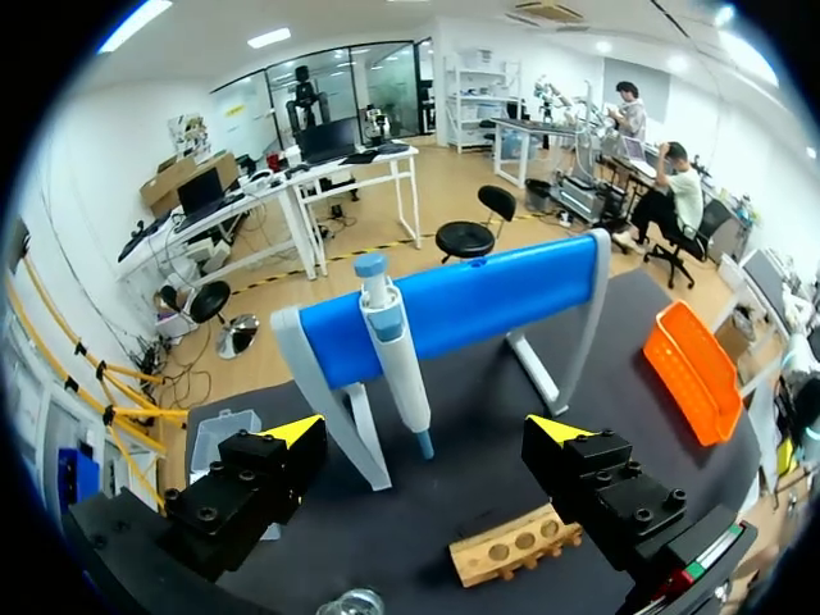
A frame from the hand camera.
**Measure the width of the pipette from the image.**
0.023 metres

